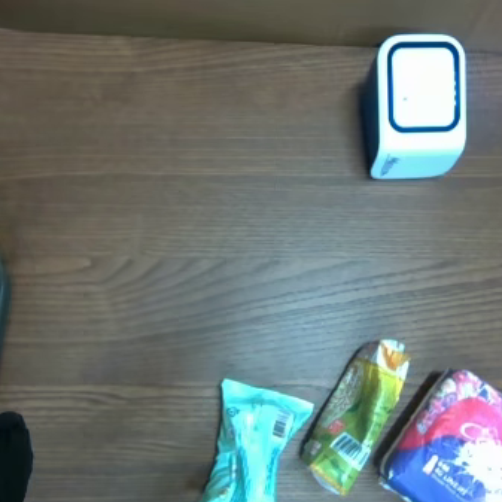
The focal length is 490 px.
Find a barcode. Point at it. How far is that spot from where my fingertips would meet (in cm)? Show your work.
Where the fingertips would meet: pixel (271, 441), depth ≈ 9.5 cm
Barcode: pixel (344, 446), depth ≈ 40.4 cm
Ahead = object depth - fingertip depth = 40.4 - 9.5 = 30.9 cm
Right of the fingertips ≈ 5.8 cm
Down from the fingertips ≈ 11.4 cm
Distance = sqrt(ahead^2 + right^2 + down^2) = sqrt(30.9^2 + 5.8^2 + 11.4^2) = 33.4 cm
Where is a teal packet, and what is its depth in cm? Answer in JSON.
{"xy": [265, 416], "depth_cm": 43.2}
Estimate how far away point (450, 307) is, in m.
0.501
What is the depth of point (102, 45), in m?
0.532
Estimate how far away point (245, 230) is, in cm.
49.9
